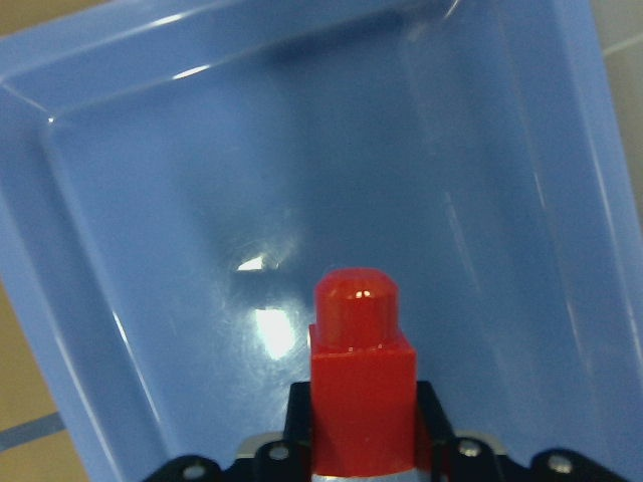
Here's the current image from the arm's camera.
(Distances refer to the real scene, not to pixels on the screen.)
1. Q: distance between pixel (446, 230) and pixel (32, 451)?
242 mm
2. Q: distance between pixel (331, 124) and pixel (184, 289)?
108 mm
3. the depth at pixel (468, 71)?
225 mm
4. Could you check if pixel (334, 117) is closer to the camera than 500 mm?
yes
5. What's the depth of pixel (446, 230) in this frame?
232 mm
